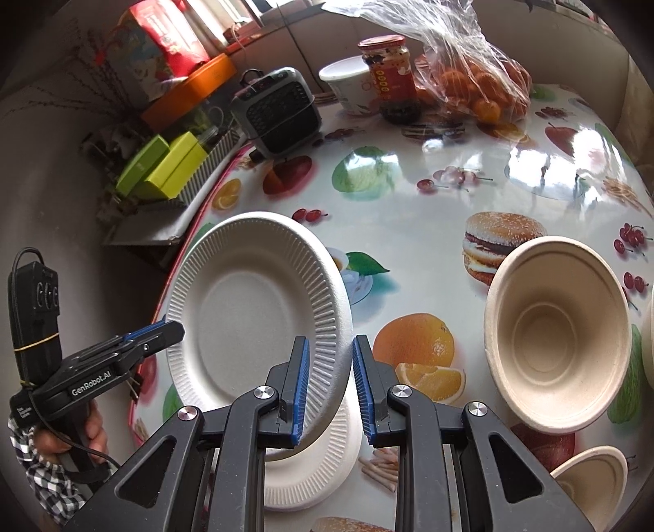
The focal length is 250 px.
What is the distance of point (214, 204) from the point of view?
1.290ft

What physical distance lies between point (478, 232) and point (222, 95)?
0.667 meters

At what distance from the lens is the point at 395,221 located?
9.46 inches

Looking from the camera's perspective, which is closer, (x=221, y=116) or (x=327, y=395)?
(x=327, y=395)

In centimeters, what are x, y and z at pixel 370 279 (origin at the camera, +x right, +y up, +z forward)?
(3.9, -0.1, 22.3)

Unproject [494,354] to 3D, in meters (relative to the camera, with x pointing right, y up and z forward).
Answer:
(0.095, -0.043, 0.114)

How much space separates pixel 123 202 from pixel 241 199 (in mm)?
668

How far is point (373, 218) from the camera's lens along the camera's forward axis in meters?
0.252

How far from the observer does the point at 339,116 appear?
0.386 m

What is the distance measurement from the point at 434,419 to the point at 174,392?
0.320 m

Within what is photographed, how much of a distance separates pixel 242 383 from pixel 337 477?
0.101 meters

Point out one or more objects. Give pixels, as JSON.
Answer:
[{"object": "black-and-white checked sleeve", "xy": [39, 467]}]

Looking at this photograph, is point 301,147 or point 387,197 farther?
point 301,147

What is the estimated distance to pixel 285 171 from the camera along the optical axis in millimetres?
355

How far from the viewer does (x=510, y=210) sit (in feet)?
0.637

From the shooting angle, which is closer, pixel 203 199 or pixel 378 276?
pixel 378 276

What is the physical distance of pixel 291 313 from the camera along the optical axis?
14.8 centimetres

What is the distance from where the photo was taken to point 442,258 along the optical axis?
0.205m
